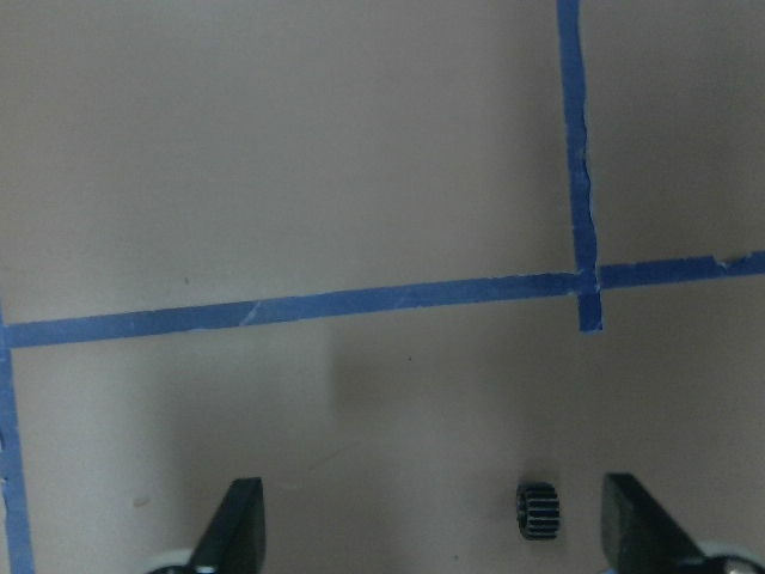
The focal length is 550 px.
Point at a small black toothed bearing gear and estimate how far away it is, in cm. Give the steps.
Pixel: (538, 502)
Endpoints: (538, 482), (538, 539)
Apparent size = 539 - 482 = 57 px
True size ≈ 2.2 cm
Distance = focal length · true size / apparent size = 550 · 2.2 / 57 = 21.2 cm
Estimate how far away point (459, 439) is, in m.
0.231
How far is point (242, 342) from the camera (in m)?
0.226
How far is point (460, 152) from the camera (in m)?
0.227
